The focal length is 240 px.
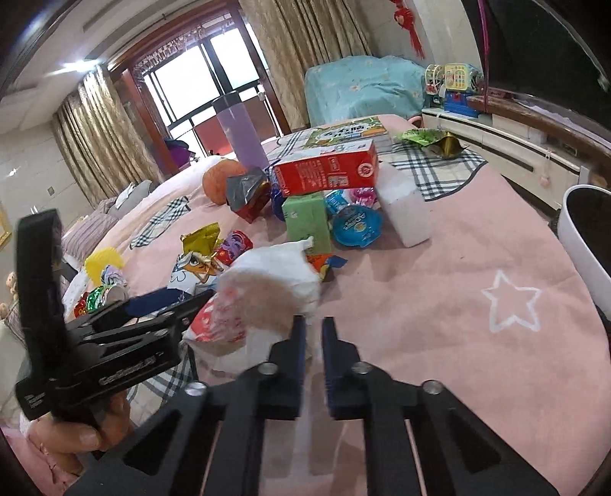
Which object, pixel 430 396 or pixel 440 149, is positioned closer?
pixel 430 396

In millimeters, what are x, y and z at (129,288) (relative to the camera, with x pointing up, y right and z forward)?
(-44, -306, 310)

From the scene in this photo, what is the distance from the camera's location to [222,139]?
128.10 inches

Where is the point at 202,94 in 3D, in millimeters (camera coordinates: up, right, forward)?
(2663, -1716, 2743)

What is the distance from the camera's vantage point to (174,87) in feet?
8.199

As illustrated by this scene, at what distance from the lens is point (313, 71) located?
1634 millimetres

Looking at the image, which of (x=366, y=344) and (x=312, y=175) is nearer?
(x=366, y=344)

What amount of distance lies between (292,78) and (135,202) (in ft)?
6.457

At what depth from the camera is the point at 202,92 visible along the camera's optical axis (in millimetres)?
2723

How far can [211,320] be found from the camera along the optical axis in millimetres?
129

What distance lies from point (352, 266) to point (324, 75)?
2094 mm

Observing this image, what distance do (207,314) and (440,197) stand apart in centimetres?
24.3

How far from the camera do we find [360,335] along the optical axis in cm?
14.4

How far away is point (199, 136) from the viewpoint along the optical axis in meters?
3.127

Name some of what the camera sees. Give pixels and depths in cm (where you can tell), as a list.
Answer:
- star (512,301)
- pink blanket (477,244): 15.9 cm
- white block (404,210): 16.2 cm
- bag (267,289): 12.4 cm
- blue lid (357,226): 20.1 cm

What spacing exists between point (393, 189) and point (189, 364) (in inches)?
8.61

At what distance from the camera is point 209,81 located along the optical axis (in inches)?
103.75

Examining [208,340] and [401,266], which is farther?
[401,266]
